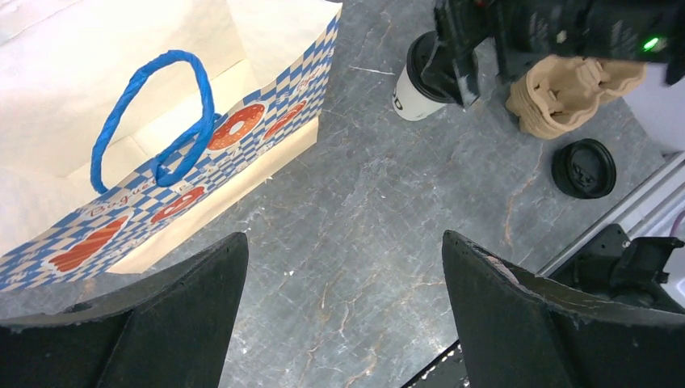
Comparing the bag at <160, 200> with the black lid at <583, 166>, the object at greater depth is the black lid.
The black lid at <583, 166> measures 9.8 cm across.
